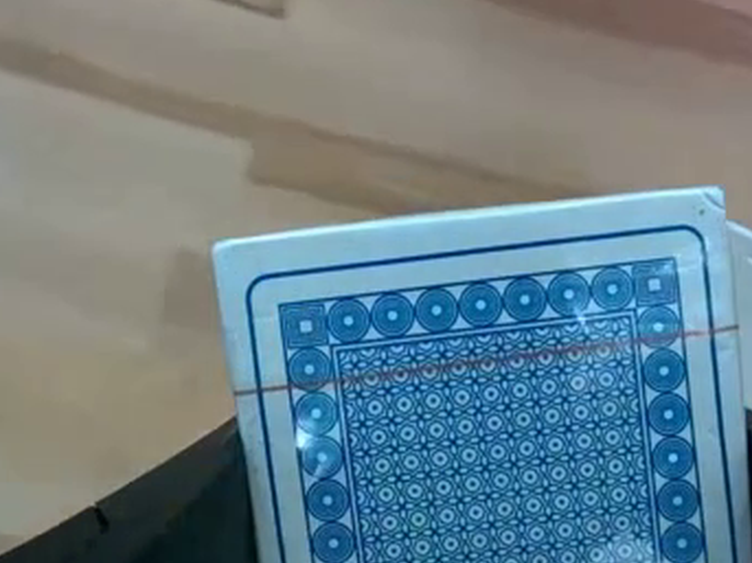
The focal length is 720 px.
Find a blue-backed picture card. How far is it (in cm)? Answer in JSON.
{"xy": [481, 355], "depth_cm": 8.8}
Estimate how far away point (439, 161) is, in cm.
25.1
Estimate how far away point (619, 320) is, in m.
0.09
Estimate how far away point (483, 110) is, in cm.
24.7
